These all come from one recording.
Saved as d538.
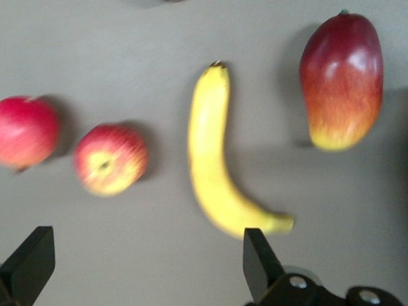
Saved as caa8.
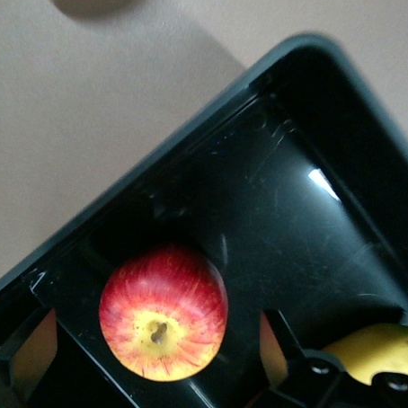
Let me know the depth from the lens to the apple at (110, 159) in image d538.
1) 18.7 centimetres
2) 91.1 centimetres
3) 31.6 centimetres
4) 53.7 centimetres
3

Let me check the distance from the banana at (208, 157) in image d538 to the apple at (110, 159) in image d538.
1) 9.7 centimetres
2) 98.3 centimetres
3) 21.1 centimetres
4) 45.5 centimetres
1

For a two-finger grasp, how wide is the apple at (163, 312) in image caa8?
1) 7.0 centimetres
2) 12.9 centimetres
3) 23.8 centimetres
1

